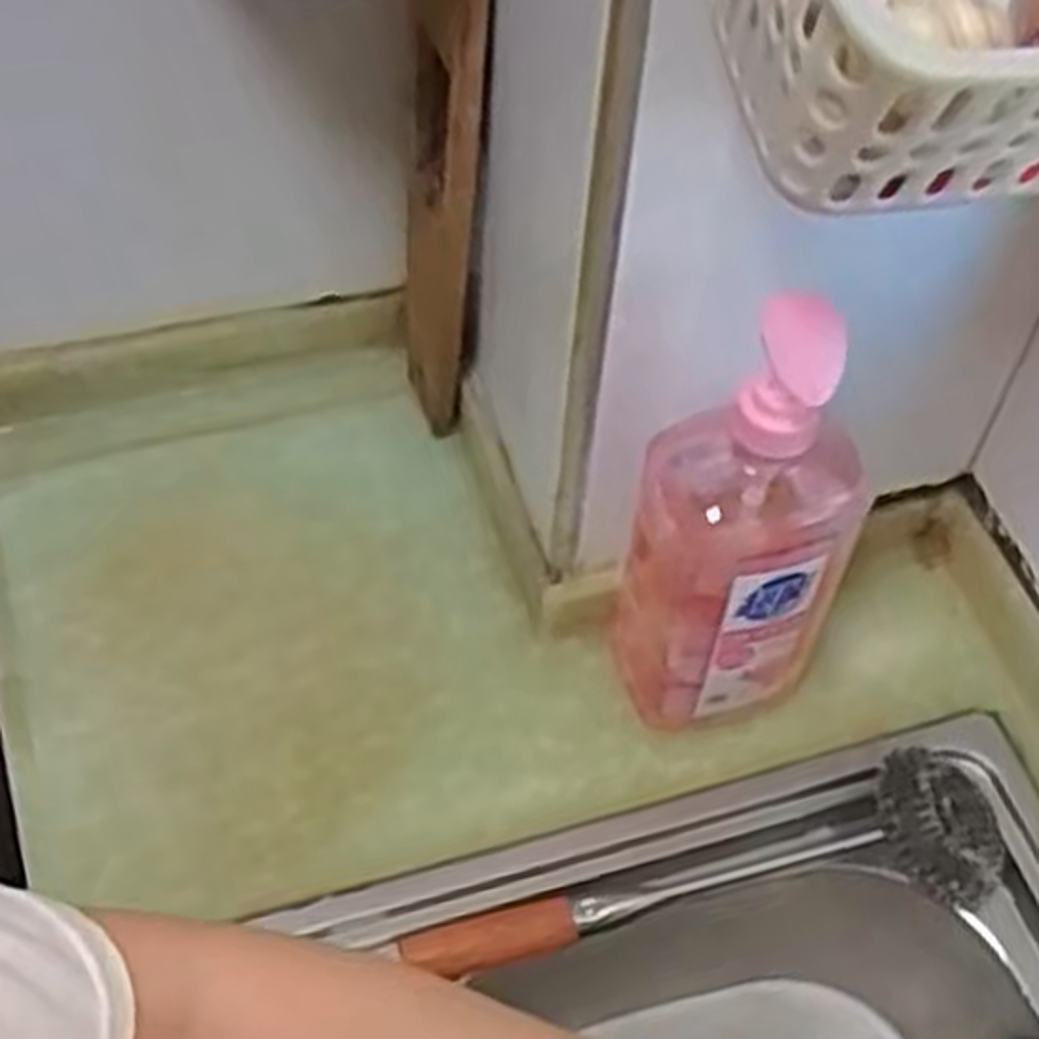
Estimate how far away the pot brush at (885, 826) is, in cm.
71.2
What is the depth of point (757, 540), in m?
0.634
